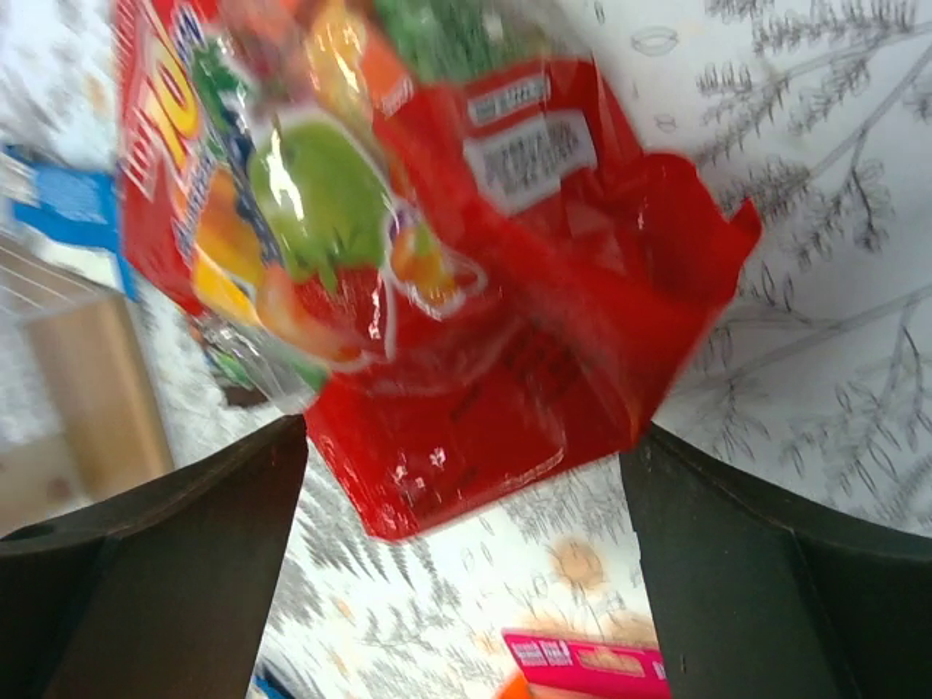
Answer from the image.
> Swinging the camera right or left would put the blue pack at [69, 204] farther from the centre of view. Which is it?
right
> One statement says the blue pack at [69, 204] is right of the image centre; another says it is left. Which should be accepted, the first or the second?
the second
